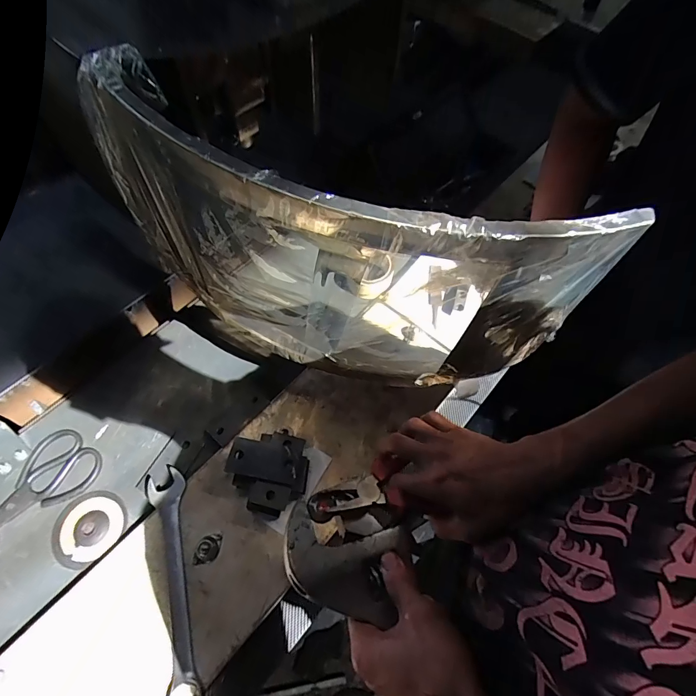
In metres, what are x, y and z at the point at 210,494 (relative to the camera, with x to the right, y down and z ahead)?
(-0.198, 0.211, 0.569)

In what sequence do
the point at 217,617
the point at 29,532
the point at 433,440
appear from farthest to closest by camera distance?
the point at 29,532 → the point at 217,617 → the point at 433,440

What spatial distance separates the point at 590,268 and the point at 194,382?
58.7 cm

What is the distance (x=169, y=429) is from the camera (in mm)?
629

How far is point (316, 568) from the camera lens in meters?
0.332

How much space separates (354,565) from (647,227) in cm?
38.1

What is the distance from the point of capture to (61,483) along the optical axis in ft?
1.904

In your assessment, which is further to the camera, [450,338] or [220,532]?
[450,338]

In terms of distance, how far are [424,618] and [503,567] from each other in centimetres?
8.6

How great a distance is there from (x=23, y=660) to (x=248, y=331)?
482 millimetres

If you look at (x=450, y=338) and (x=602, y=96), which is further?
(x=450, y=338)

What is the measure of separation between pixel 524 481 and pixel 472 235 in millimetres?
218

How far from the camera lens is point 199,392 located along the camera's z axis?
0.661 meters

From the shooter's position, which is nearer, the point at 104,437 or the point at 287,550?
the point at 287,550

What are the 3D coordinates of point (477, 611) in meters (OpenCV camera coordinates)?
(0.116, 0.235, 0.352)

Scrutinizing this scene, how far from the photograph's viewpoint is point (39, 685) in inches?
18.33

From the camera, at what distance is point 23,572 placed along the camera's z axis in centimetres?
53.2

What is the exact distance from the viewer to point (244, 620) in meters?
0.502

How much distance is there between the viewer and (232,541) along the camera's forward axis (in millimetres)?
544

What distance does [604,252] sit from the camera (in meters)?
0.350

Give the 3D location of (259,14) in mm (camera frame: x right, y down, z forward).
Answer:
(-103, -387, 458)

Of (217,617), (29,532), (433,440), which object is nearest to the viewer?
(433,440)

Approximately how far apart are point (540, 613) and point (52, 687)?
56.1 centimetres
